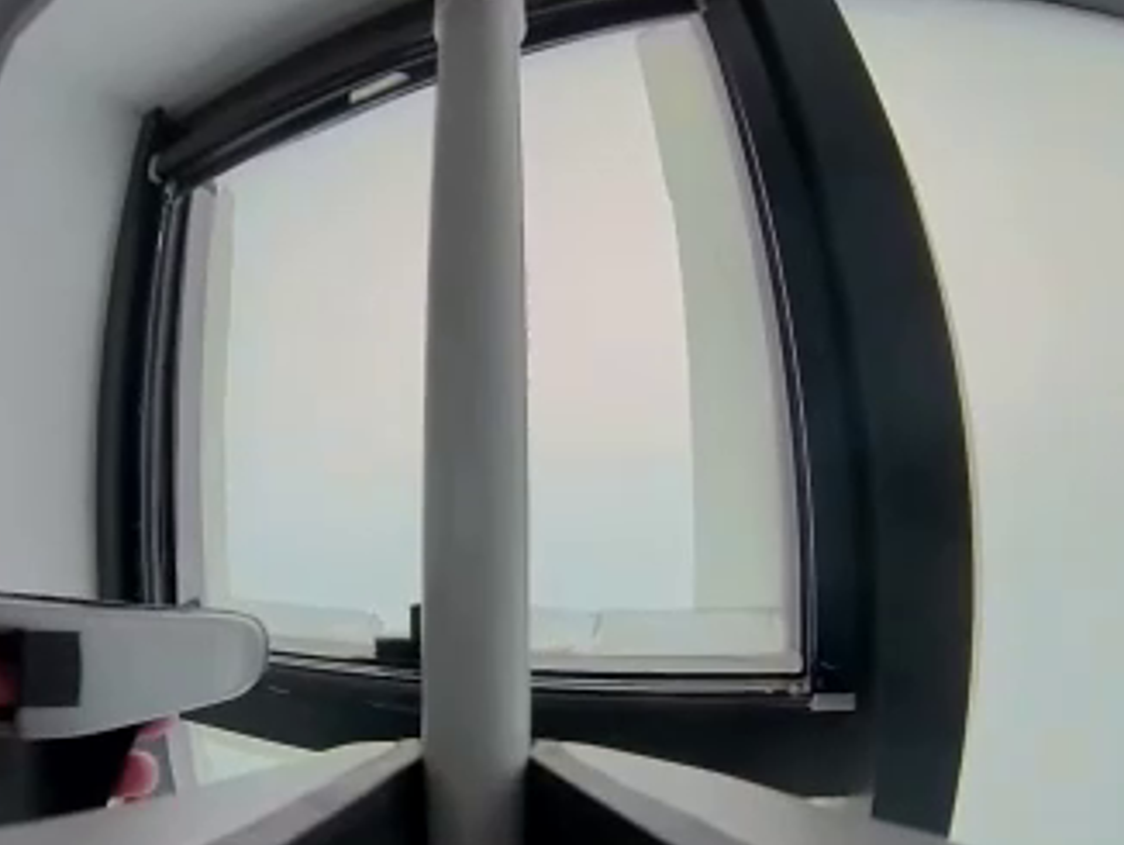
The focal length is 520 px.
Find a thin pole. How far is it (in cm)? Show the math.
Pixel: (477, 319)
Endpoints: (424, 543), (524, 542)
Apparent span = √((524 − 424)² + (543 − 542)²) = 100 px
Real span ≈ 1.8 cm
Depth = focal length × real span / apparent span = 520 × 1.8 / 100 = 9.4 cm
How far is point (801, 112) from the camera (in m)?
0.352
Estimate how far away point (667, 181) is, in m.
0.494
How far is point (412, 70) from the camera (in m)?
0.516
